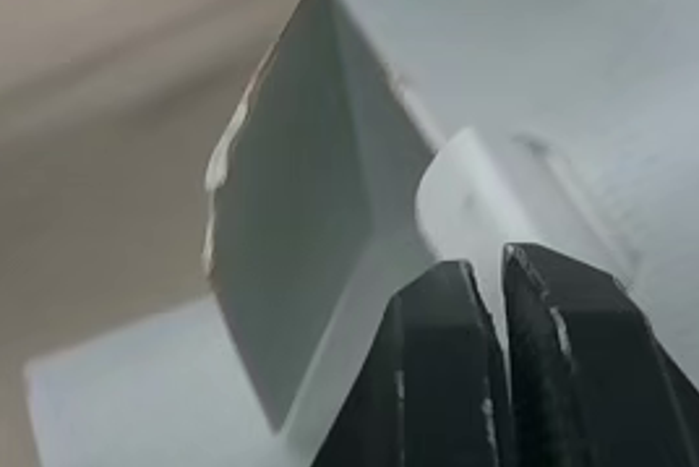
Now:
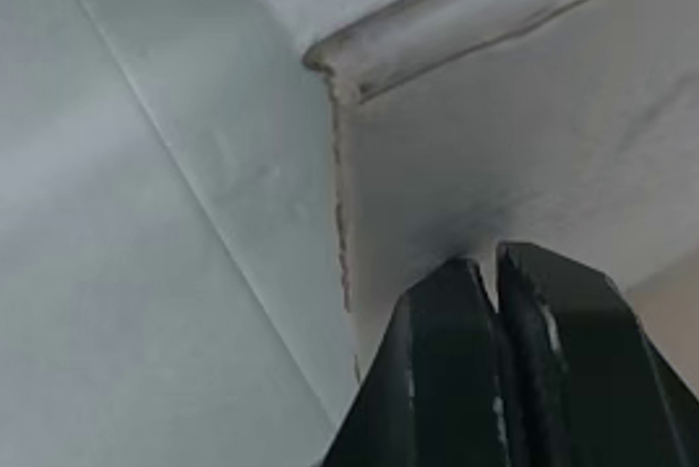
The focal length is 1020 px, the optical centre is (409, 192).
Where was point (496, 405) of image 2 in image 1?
on the gripper
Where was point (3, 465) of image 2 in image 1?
out of view
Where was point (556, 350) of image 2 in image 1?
on the gripper
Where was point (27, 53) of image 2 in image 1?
out of view
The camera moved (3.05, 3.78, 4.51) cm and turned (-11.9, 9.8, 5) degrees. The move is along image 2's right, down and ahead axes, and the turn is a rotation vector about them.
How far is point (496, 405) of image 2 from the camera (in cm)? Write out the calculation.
In image 1: it moves with the camera, so can't triangulate
Depth ≈ 7.3 cm
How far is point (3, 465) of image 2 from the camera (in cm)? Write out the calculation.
In image 1: out of view, so can't triangulate
Depth ≈ 13.3 cm
